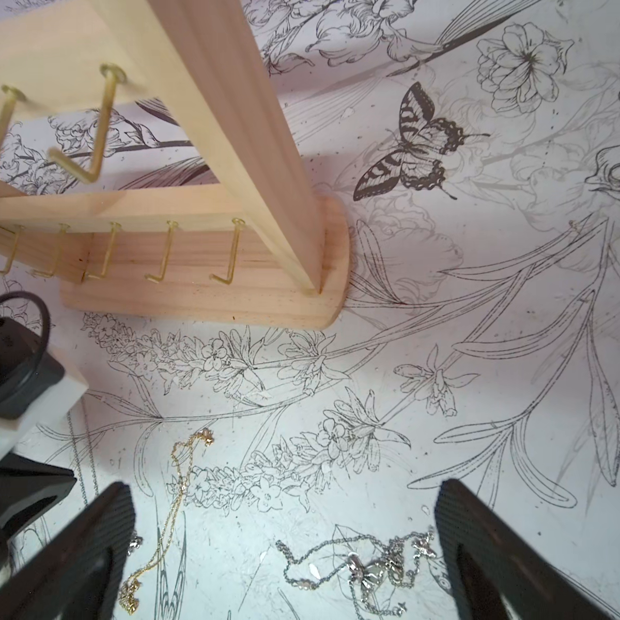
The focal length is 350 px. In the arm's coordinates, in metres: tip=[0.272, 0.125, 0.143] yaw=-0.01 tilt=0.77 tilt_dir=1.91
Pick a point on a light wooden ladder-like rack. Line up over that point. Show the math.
Light wooden ladder-like rack: pixel (0, 74)
Spot straight below the gripper: (354, 445)
Gap right in the image: about -0.092 m
Gap up in the image: about 0.127 m
Image right, in the arm's axes = (cos(yaw), sin(yaw)) = (cos(-0.01), sin(-0.01)) = (1.000, -0.010)
Image up, in the arm's axes = (-sin(yaw), cos(yaw)) = (0.010, 1.000)
Move = gap right * image right + gap up * image up = -0.092 * (1.000, -0.010) + 0.127 * (0.010, 1.000) = (-0.091, 0.128) m
Target = tip + move = (0.272, 0.125) + (-0.091, 0.128) = (0.181, 0.253) m
Distance to move = sqrt((-0.091)^2 + 0.128^2) = 0.157 m
Lined up to begin with (within 0.02 m)? 0.157 >= 0.02, so no
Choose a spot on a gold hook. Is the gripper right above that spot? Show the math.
Gold hook: pixel (113, 74)
Spot straight below the gripper: (354, 445)
Gap right in the image: about -0.047 m
Gap up in the image: about 0.119 m
Image right, in the arm's axes = (cos(yaw), sin(yaw)) = (cos(-0.01), sin(-0.01)) = (1.000, -0.010)
Image up, in the arm's axes = (-sin(yaw), cos(yaw)) = (0.010, 1.000)
Move = gap right * image right + gap up * image up = -0.047 * (1.000, -0.010) + 0.119 * (0.010, 1.000) = (-0.046, 0.119) m
Target = tip + move = (0.272, 0.125) + (-0.046, 0.119) = (0.226, 0.244) m
Distance to move = sqrt((-0.046)^2 + 0.119^2) = 0.128 m
Lined up (within 0.02 m)? 0.128 >= 0.02, so no
